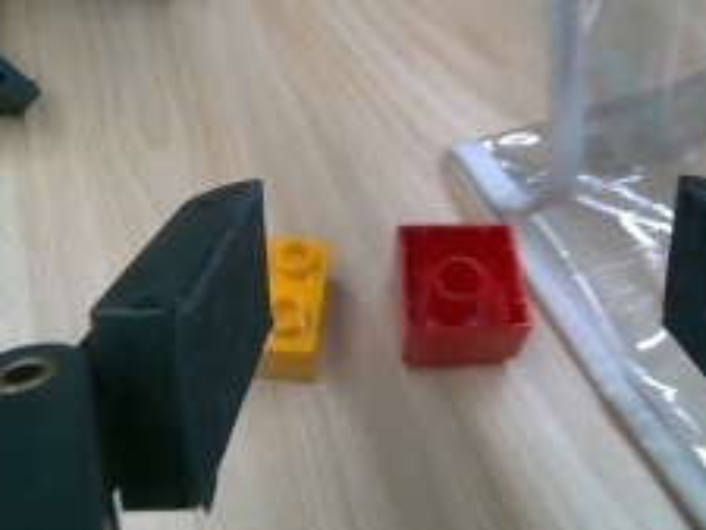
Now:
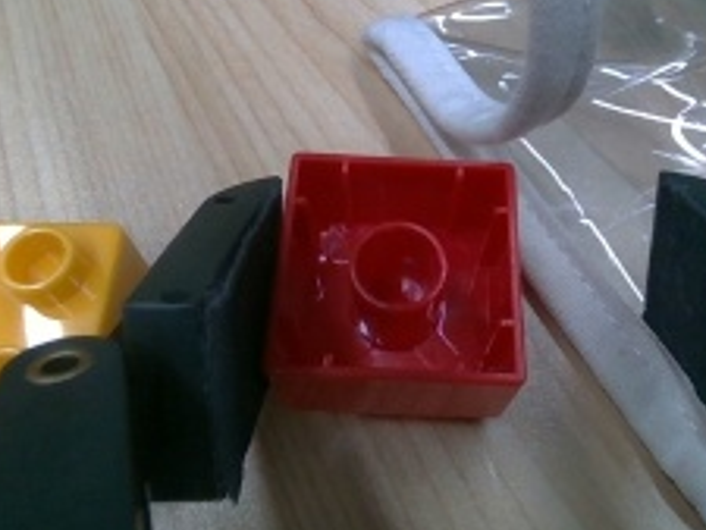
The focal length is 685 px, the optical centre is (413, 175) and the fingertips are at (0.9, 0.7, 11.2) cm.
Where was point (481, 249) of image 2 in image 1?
[500, 267]
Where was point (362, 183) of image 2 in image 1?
[436, 238]
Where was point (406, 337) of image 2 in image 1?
[465, 315]
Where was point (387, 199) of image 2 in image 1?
[450, 246]
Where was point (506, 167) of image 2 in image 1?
[509, 225]
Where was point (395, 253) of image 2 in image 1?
[458, 273]
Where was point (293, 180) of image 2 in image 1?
[399, 237]
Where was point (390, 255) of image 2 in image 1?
[456, 274]
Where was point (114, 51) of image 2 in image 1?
[295, 146]
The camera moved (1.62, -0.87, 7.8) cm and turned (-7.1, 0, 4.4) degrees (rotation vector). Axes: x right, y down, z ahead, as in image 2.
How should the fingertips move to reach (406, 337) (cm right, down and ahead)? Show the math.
Same point in image 1: (465, 315)
Lens distortion: small
Without the rotation = (465, 315) rotated by (7.1, 0, -4.4) degrees = (471, 224)
Disparity in y = 224 − 337 = -113 px
Pixels from centre = 224 − 175 = 49 px
Depth = (focal length × move down − pixels from centre × move ahead) ÷ disparity = (685 × (-0.87) − 49 × 7.8) ÷ (-113) = (-595.95 − 382.2) ÷ (-113) = -978.15 ÷ (-113) = 8.7 cm
Right of the camera = (x − centre x) × depth ÷ focal length = (406 − 413) × 8.7 ÷ 685 = -0.1 cm
Down from the camera = (y − centre y) × depth ÷ focal length = (337 − 175) × 8.7 ÷ 685 = 2.1 cm
From the fingertips = (right, down, depth) − fingertips = (-0.1, 2.1, 8.7) − (0.9, 0.7, 11.2) = (-1.0, 1.4, -2.5) cm
Would the fingertips close on that exact spot? maybe
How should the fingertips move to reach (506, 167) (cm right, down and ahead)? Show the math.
Same point in image 1: (509, 225)
Lens distortion: small
Without the rotation = (509, 225) rotated by (7.1, 0, -4.4) degrees = (509, 133)
Disparity in y = 133 − 167 = -34 px
Pixels from centre = 133 − 175 = -42 px
Depth = (focal length × move down − pixels from centre × move ahead) ÷ disparity = (685 × (-0.87) − (-42) × 7.8) ÷ (-34) = (-595.95 − (-327.6)) ÷ (-34) = -268.35 ÷ (-34) = 7.9 cm
Right of the camera = (x − centre x) × depth ÷ focal length = (506 − 413) × 7.9 ÷ 685 = 1.1 cm
Down from the camera = (y − centre y) × depth ÷ focal length = (167 − 175) × 7.9 ÷ 685 = -0.1 cm
From the fingertips = (right, down, depth) − fingertips = (1.1, -0.1, 7.9) − (0.9, 0.7, 11.2) = (0.2, -0.8, -3.3) cm
Would the fingertips close on that exact spot? maybe
